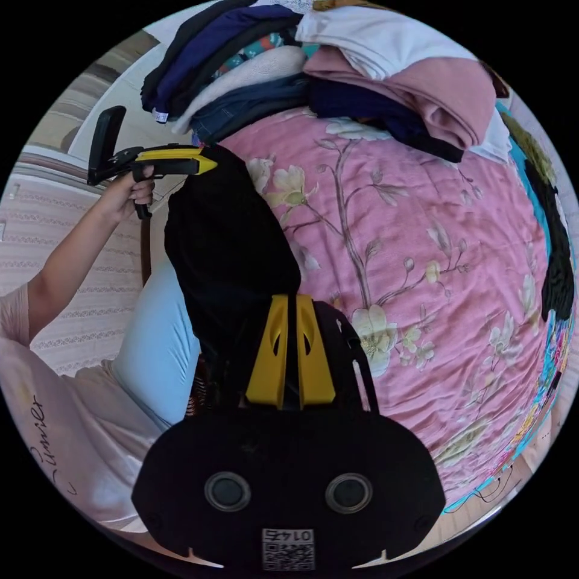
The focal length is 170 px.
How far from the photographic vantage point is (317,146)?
0.31 m

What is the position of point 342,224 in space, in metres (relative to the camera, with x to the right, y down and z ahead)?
(0.110, -0.141, 0.308)

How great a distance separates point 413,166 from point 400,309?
361mm

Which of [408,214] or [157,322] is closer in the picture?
[408,214]

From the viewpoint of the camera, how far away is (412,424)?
0.28 metres

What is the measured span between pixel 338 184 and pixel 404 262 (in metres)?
0.21

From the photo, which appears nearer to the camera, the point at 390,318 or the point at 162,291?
the point at 390,318

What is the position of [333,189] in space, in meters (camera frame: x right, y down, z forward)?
(0.097, -0.221, 0.305)

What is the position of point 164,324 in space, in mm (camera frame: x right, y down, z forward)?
(-358, 85, 416)

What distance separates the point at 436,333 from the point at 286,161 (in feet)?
1.70

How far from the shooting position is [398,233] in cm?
29.2

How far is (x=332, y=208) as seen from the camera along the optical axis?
308 mm

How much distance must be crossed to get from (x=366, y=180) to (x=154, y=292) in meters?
0.65

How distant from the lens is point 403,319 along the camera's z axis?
29.5 cm

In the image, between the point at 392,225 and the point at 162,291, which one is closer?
the point at 392,225

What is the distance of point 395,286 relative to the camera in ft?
0.97

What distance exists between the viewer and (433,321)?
0.916ft

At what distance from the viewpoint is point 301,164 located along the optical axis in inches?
12.42

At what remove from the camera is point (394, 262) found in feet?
0.97

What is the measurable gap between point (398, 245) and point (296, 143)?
341mm

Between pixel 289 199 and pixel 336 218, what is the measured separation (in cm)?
10.6
